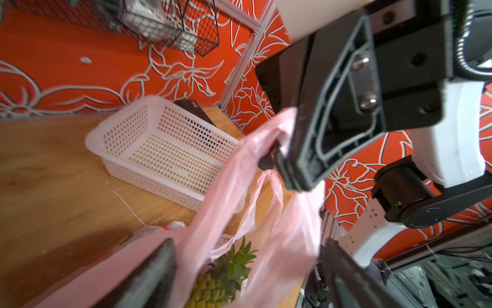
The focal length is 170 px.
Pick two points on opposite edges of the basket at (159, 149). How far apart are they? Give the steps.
Physical span ≈ 24.7 cm
Opposite edges: (136, 186), (180, 107)
Span in the image = √((180 - 136)² + (186 - 107)²) = 90 px
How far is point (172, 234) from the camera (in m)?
0.328
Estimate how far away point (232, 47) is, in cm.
74.1
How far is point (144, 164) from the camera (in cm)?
46.2
